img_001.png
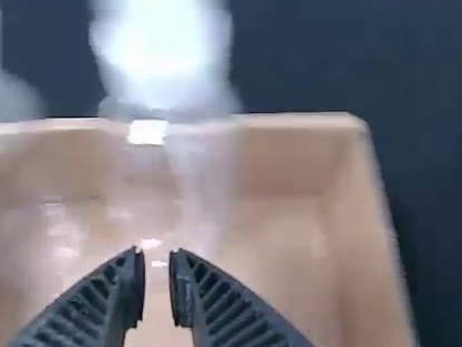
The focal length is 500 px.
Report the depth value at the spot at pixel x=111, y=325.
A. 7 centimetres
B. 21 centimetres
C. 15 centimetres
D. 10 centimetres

D

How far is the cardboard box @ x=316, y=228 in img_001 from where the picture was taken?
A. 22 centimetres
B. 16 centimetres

A

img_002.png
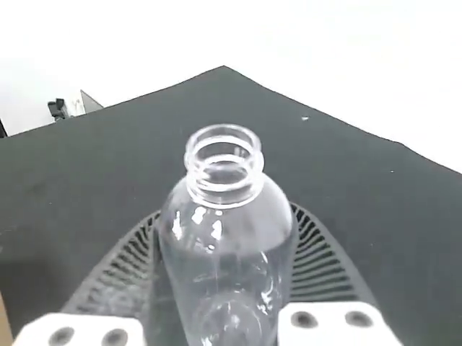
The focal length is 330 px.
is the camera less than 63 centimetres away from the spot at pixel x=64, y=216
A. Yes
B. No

A

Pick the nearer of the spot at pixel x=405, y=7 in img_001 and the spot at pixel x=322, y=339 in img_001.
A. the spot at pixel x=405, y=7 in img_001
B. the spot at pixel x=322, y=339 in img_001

B

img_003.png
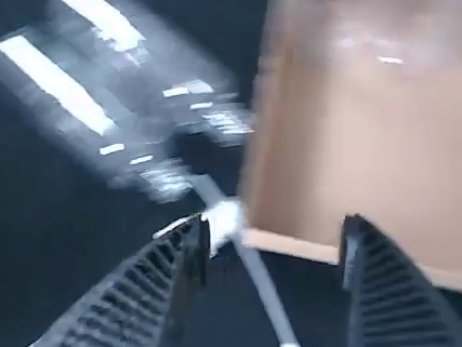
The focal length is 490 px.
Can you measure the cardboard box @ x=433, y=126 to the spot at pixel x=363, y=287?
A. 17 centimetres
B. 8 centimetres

A

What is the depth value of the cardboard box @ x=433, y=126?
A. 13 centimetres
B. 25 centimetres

B

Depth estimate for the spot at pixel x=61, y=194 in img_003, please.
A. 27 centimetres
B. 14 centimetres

A

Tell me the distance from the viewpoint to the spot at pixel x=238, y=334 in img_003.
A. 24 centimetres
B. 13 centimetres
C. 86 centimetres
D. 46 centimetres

A

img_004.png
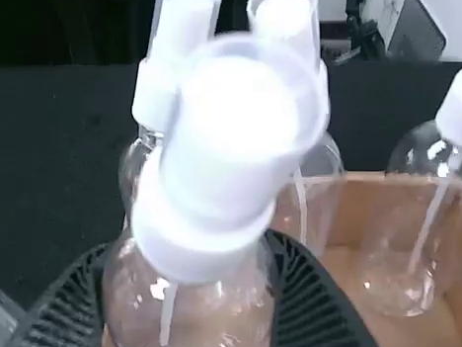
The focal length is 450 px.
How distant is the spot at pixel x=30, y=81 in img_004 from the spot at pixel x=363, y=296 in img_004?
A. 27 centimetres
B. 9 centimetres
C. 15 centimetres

A

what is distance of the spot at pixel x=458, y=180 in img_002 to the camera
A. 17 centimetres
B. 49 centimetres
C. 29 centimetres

C

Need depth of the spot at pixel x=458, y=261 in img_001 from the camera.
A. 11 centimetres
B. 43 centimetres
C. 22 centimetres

C

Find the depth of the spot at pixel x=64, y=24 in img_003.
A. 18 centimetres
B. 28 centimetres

B

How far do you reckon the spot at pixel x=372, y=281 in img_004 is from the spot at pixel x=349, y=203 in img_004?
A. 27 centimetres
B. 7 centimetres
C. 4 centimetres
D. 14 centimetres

C

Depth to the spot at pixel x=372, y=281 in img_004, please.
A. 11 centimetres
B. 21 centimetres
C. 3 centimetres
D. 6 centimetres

B

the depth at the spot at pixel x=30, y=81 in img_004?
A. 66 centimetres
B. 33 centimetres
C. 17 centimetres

B

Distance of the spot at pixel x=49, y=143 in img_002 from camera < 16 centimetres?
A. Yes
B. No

B

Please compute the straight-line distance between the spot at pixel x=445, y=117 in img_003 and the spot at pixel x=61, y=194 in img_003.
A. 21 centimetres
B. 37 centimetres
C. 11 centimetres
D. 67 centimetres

A

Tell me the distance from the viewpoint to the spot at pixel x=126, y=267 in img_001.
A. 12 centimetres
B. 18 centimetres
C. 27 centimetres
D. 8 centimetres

A

